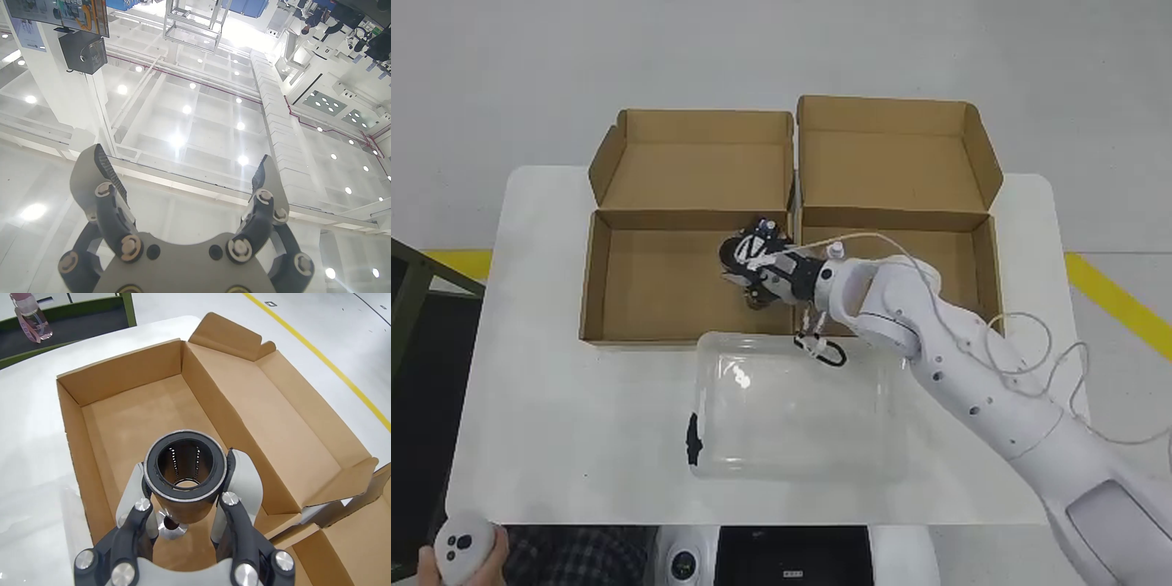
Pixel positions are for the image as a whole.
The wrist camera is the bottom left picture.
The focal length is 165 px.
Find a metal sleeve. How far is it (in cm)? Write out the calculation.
Pixel: (183, 504)
Opposite edges: (155, 495), (223, 452)
Apparent size = sqrt((223 - 155)^2 + (495 - 452)^2) = 80 px
True size: about 5.2 cm
Depth = focal length * true size / apparent size = 165 * 5.2 / 80 = 10.7 cm
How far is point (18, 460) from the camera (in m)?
0.26
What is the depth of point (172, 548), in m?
0.21
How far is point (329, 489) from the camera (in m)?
0.20
